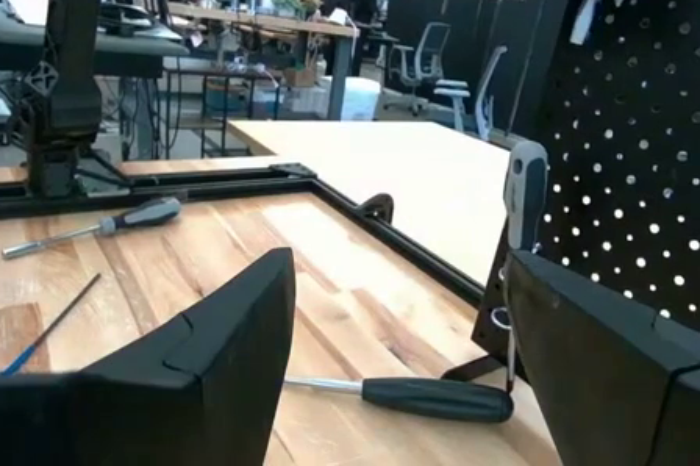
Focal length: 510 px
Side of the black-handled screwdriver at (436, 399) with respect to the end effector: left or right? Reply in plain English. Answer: With the gripper as reference, the black-handled screwdriver at (436, 399) sits to the right.
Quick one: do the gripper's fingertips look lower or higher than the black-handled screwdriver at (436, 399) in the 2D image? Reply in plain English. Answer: The gripper's fingertips are higher in the 2D image.
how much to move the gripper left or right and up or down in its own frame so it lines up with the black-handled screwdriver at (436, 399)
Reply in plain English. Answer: To center the black-handled screwdriver at (436, 399) on the tool axis, the gripper moves 50 mm right and 235 mm down.
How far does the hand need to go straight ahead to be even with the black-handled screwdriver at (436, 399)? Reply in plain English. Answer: The approach depth from the fingertips to the black-handled screwdriver at (436, 399) is about 213 mm.
